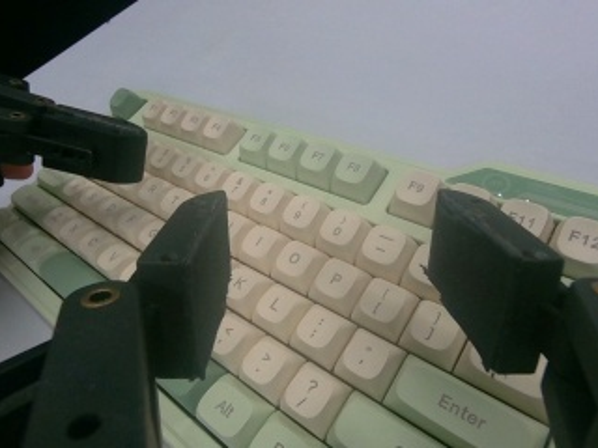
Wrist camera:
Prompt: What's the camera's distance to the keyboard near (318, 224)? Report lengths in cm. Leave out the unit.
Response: 16.3

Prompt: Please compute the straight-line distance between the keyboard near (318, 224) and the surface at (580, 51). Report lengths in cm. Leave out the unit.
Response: 20.0

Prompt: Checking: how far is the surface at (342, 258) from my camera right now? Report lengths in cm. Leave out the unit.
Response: 15.5

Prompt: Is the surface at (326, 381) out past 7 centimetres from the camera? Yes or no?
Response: Yes

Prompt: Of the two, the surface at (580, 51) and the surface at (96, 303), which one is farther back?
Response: surface at (580, 51)

